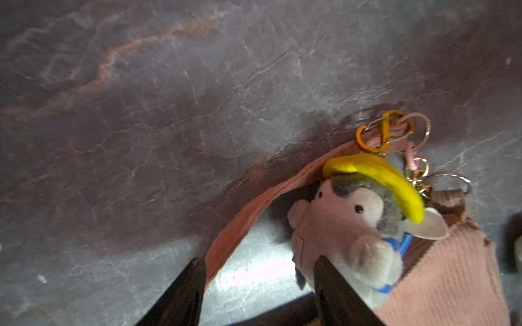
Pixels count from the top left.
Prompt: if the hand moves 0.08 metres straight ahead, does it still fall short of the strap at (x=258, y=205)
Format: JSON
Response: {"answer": false}

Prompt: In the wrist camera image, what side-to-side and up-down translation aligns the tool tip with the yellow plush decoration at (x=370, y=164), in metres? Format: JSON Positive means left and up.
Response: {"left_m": -0.063, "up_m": 0.040}

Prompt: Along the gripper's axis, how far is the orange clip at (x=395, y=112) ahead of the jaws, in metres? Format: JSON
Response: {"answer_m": 0.092}

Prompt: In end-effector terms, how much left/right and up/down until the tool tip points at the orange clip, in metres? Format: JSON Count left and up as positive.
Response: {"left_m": -0.115, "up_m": 0.053}

